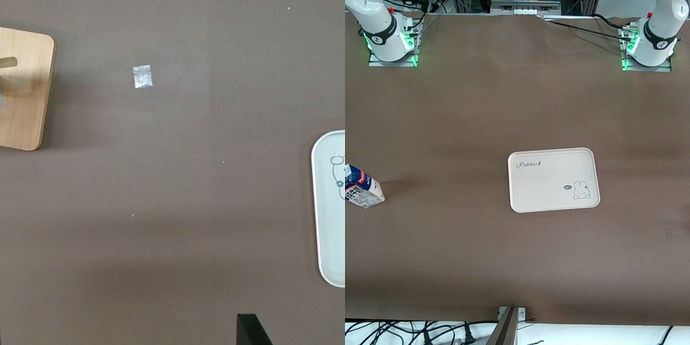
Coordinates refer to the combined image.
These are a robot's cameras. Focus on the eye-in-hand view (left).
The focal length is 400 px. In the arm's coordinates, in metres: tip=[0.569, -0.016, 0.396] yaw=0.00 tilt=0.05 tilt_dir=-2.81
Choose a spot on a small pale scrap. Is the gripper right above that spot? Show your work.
Small pale scrap: pixel (142, 77)
Going straight down, the gripper lands at: (152, 188)
Error right in the picture ~ -0.011 m
Error up in the picture ~ 0.153 m
Picture right, in the arm's axes = (cos(yaw), sin(yaw)) = (cos(0.00), sin(0.00)) = (1.000, 0.000)
Picture up, in the arm's axes = (-sin(yaw), cos(yaw)) = (0.000, 1.000)
Move = error right * picture right + error up * picture up = -0.011 * (1.000, 0.000) + 0.153 * (0.000, 1.000) = (-0.011, 0.153) m
Target = tip + move = (0.569, -0.016) + (-0.011, 0.153) = (0.558, 0.137) m
Length of the move = sqrt((-0.011)**2 + 0.153**2) = 0.153 m
Lined up (within 0.02 m)? 0.153 >= 0.02, so no
